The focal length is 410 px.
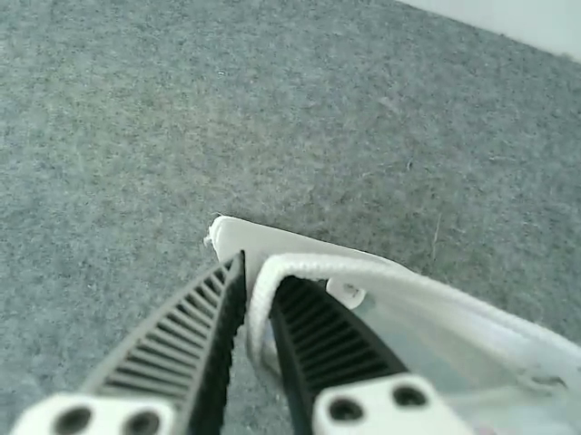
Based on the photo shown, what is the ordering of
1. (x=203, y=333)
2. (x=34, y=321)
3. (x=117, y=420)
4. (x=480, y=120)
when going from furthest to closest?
(x=480, y=120), (x=34, y=321), (x=203, y=333), (x=117, y=420)

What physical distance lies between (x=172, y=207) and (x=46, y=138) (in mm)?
114

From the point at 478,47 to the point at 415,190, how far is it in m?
0.17

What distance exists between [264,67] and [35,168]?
207mm

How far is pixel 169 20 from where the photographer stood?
37.9 cm

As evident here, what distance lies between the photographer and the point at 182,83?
0.36m

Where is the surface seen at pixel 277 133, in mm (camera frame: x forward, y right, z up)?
(353, -11, 76)

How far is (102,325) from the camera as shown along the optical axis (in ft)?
0.93

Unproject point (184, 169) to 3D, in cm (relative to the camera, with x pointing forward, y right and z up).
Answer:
(33.0, -8.4, 4.2)

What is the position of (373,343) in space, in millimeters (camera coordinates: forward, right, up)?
(92, 19, -27)

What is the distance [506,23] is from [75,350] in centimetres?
47.3

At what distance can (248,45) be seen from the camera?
0.38 m

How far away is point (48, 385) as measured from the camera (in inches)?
10.51

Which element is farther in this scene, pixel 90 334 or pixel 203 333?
pixel 90 334

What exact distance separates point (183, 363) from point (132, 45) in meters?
0.35

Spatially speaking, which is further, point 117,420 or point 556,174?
point 556,174

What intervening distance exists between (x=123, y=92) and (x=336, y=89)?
0.608 ft

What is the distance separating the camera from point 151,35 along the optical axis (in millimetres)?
370

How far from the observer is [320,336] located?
0.10 m

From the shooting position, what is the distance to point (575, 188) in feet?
1.17

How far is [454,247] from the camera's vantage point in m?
0.33

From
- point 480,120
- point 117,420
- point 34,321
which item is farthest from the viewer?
point 480,120
